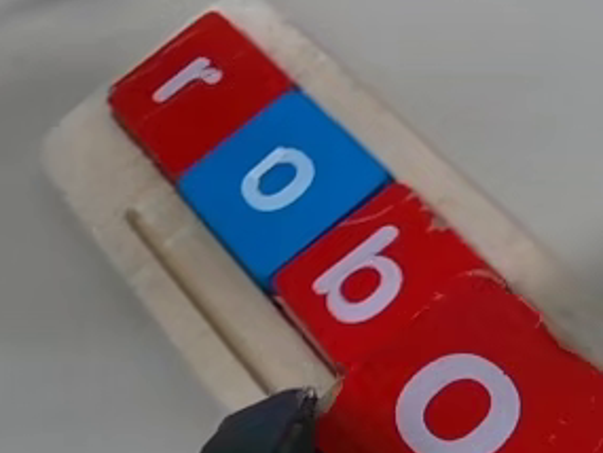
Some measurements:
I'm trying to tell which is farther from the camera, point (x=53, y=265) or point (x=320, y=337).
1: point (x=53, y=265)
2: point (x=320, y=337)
1
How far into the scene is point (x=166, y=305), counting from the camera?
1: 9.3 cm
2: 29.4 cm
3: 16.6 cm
3
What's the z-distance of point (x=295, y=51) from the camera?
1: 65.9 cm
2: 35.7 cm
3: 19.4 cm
3
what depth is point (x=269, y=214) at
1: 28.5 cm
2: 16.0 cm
2
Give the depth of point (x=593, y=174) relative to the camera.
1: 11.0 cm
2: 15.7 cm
2
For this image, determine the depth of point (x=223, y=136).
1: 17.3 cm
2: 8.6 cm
1
